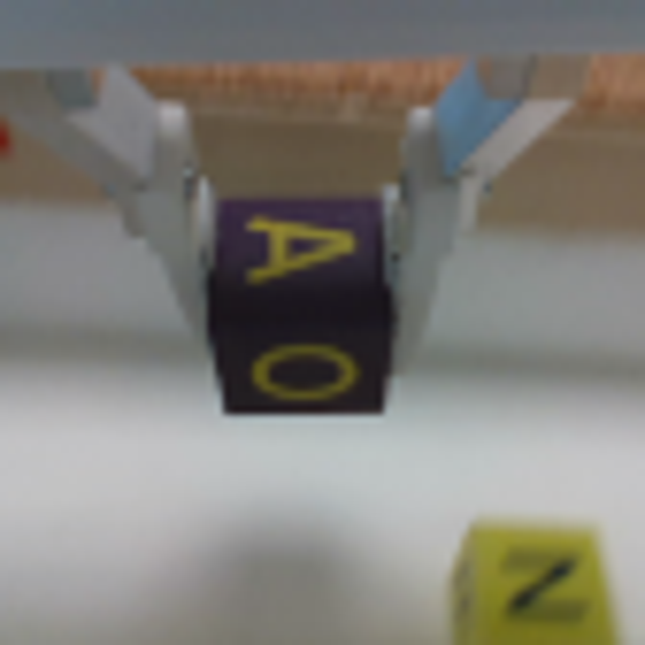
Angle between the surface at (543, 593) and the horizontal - 13°
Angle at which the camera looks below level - 51°
